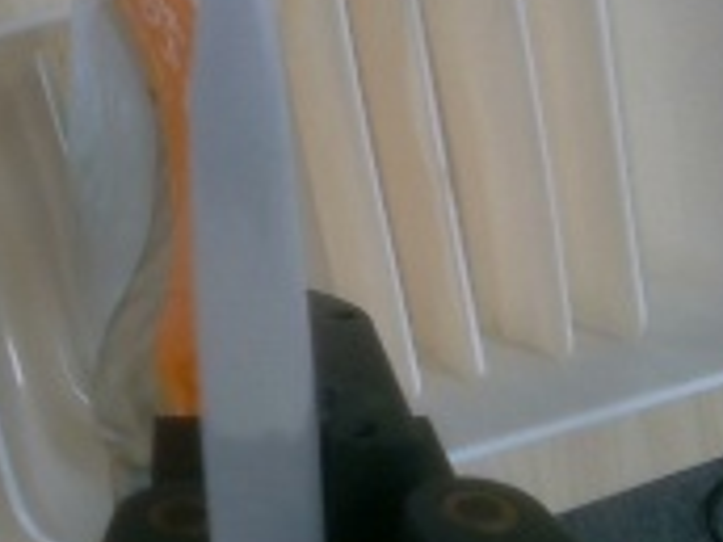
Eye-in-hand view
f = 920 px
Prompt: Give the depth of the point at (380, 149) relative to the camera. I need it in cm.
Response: 28.7 cm or so.

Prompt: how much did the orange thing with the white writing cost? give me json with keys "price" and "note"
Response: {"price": null, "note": "can't tell the price from the photo"}

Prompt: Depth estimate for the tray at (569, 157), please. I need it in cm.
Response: Maybe 29.3 cm.

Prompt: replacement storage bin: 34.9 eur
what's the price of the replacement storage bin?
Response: it's 34.9 eur.

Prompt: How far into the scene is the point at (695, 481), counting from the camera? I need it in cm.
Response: Maybe 119.3 cm.

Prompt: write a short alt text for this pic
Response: a blurry close-up of a dark gripper and a long grey strip in front of a clear plastic container with ridges, with something orange beside it.

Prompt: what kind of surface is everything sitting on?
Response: it looks like a light, wood-toned surface.

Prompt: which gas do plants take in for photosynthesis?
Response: plants take in carbon dioxide.

